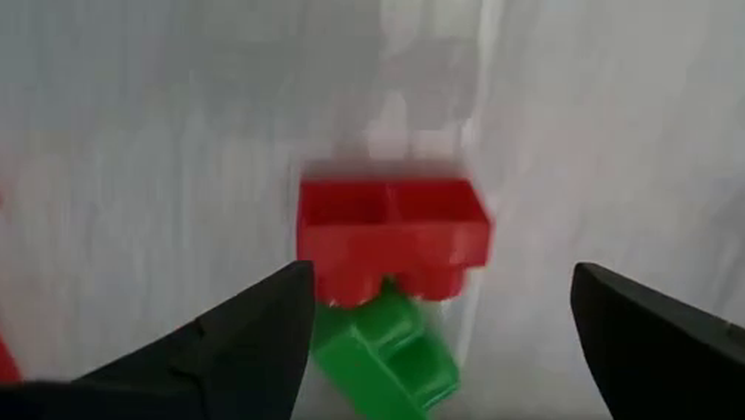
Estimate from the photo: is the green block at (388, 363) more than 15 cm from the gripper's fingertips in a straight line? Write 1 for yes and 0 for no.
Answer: 0
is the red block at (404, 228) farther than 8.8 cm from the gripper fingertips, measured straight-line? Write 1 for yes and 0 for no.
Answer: 0
